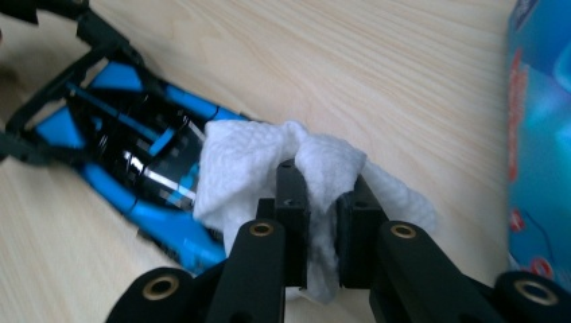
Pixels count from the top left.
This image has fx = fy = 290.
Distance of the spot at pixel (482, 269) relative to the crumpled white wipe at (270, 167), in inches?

3.5

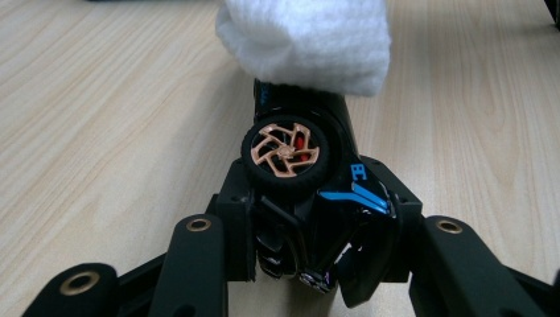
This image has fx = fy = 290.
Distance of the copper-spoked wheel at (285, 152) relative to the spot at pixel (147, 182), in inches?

3.4

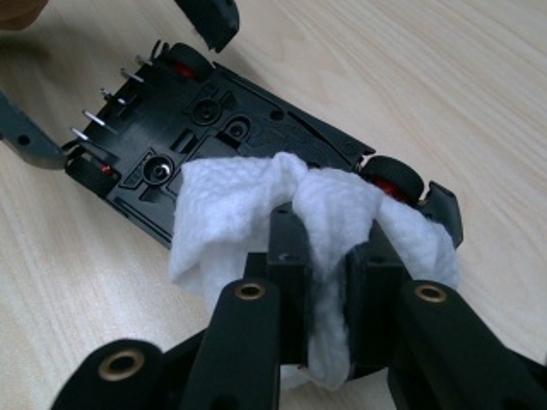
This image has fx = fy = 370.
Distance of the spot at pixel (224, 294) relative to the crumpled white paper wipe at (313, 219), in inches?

1.1

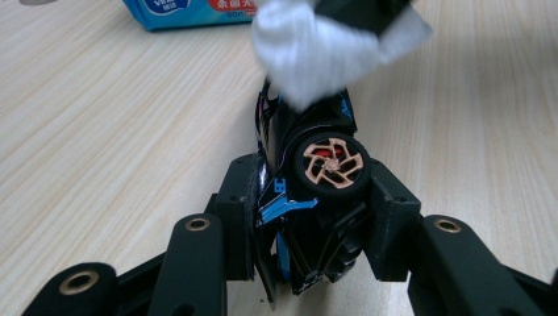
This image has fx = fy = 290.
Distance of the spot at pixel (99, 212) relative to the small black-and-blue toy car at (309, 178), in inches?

5.0

